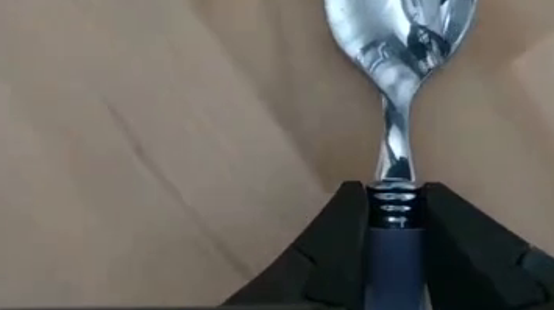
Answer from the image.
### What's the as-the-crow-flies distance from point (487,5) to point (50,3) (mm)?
Looks like 103 millimeters.

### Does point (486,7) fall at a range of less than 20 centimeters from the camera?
yep

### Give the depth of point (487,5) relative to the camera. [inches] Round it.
It's 4 inches away.

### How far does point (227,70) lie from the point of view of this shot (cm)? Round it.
12 centimeters from the camera.

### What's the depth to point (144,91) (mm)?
Somewhere near 121 millimeters.

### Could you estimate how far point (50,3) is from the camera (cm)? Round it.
About 13 centimeters from the camera.

